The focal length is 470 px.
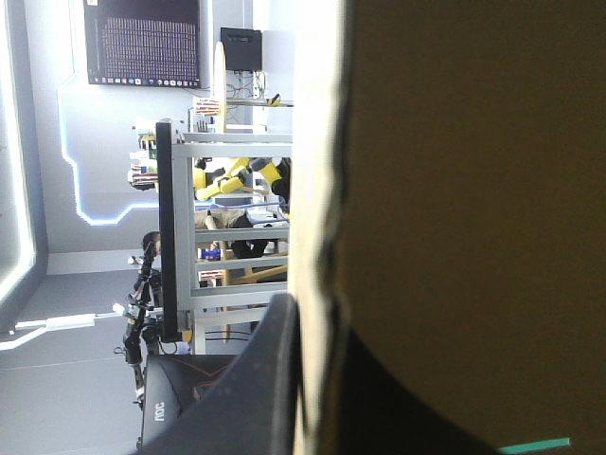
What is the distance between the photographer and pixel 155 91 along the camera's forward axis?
6661 millimetres

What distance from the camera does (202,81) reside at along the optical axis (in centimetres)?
677.1

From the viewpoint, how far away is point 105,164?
6.80 metres

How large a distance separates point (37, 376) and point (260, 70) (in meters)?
4.46

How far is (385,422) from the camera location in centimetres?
6.5

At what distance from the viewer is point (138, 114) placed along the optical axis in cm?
670.4

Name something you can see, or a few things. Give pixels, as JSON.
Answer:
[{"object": "box", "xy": [473, 191]}]

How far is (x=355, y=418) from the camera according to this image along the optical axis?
6.6cm

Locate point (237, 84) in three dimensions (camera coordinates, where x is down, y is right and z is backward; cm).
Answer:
(-167.1, -87.0, -655.5)

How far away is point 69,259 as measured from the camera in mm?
6945

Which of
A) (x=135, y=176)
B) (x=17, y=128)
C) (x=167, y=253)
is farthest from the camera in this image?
(x=17, y=128)

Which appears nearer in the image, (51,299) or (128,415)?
(128,415)

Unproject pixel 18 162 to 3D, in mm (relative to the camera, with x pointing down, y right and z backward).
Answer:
(-541, -3634, -6124)

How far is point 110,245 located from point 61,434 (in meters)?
3.62

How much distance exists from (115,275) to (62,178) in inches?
61.86

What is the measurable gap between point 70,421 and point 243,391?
4717mm

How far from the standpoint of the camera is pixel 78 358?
4.74 metres

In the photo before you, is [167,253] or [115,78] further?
[115,78]
